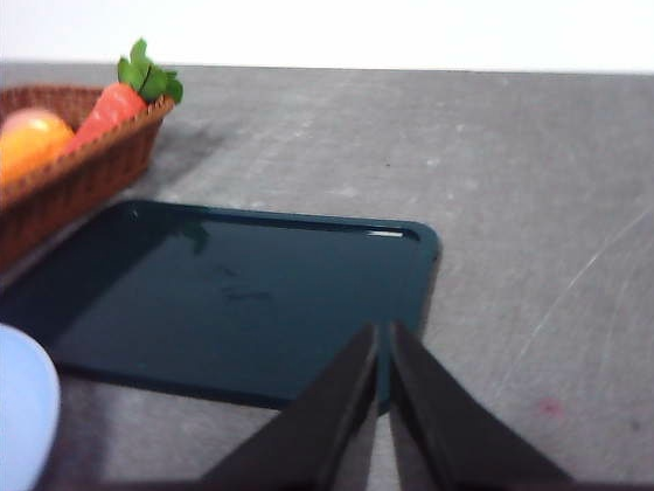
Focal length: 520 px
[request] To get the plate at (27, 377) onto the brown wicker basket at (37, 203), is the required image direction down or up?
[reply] up
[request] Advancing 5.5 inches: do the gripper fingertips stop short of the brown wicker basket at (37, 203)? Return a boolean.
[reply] true
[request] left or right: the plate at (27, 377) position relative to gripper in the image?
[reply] left
